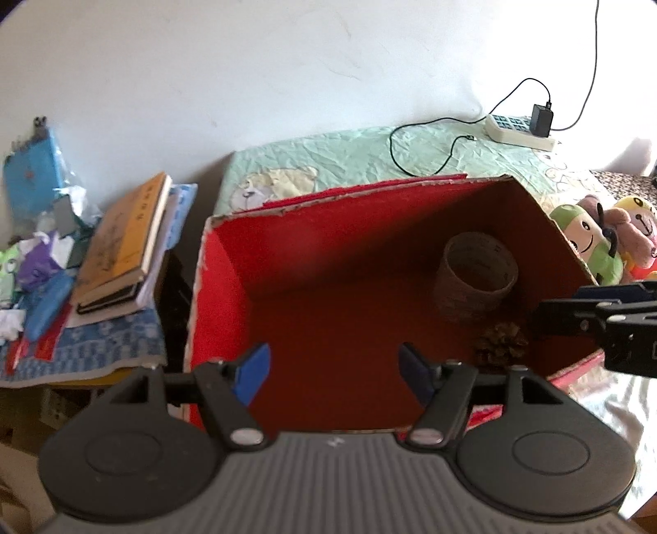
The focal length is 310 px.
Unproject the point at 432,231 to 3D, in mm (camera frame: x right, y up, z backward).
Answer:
(95, 42, -297)

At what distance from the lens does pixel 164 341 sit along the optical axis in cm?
34.8

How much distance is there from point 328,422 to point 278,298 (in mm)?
150

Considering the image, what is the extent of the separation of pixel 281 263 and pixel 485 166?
424 mm

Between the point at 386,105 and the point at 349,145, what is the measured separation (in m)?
0.135

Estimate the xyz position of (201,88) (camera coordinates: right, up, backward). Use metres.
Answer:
(-0.273, 0.367, -0.481)

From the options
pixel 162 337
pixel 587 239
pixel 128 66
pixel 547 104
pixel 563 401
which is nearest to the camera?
pixel 563 401

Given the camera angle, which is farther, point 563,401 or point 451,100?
point 451,100

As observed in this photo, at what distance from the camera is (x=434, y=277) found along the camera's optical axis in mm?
341

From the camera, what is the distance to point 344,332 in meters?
0.312

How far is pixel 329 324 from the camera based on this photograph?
1.044 feet

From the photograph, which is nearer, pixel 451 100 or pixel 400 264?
pixel 400 264

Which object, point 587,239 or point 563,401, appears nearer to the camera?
point 563,401

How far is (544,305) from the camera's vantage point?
187 millimetres

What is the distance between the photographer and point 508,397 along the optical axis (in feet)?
0.233

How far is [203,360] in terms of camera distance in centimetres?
18.0

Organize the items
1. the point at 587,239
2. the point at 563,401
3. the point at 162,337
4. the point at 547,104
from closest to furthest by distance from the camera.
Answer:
the point at 563,401 → the point at 587,239 → the point at 162,337 → the point at 547,104

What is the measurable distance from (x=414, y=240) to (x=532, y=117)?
49.8 centimetres

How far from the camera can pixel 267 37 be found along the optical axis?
434 mm

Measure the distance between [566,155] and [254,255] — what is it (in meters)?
0.697

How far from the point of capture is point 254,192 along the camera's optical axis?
486mm

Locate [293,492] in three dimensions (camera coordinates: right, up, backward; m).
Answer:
(-0.008, -0.039, -0.043)

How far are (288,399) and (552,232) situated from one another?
0.925 feet
